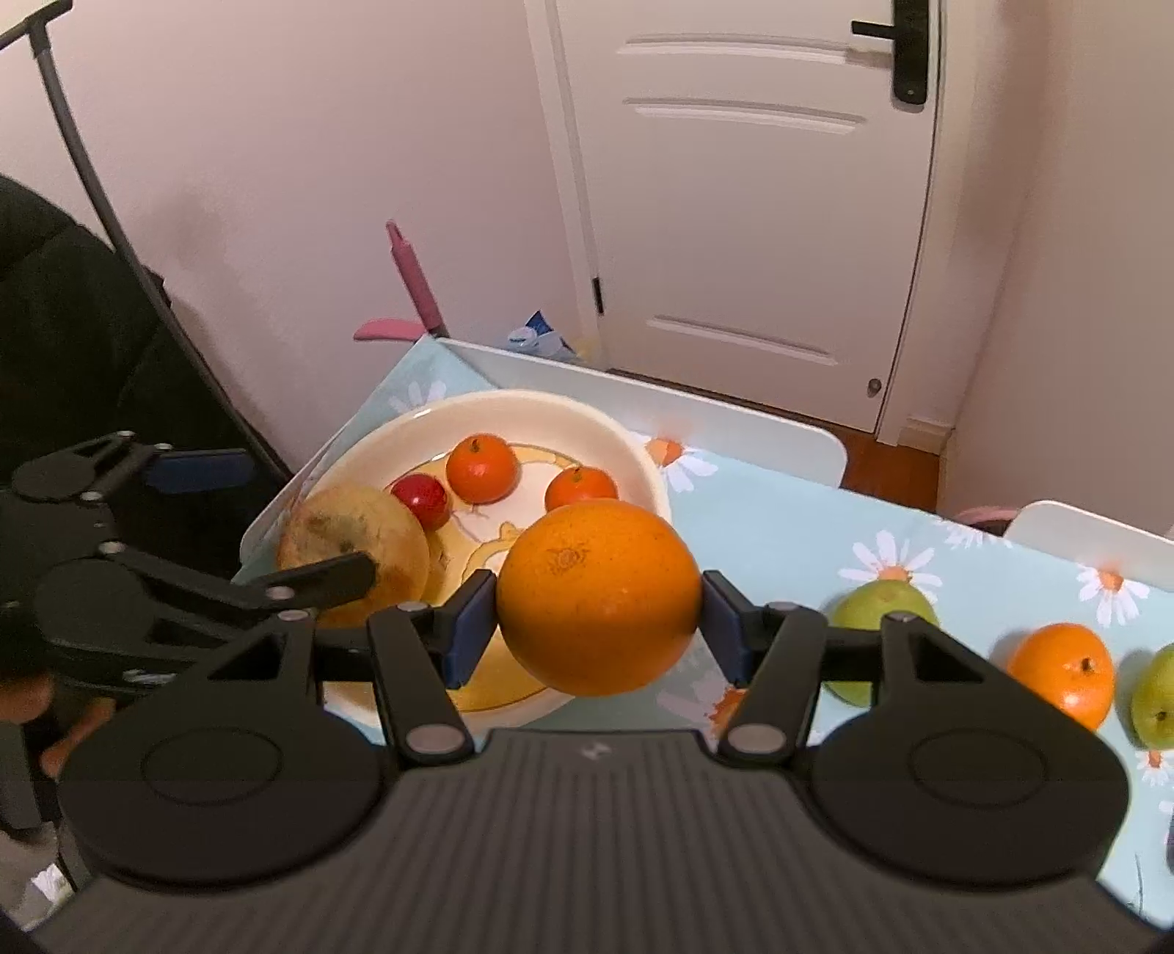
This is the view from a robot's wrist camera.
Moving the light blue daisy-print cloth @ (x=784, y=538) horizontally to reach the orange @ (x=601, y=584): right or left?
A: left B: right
A
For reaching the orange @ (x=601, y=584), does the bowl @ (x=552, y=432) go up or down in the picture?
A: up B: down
B
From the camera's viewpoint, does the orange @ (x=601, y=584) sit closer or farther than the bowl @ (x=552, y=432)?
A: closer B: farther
A
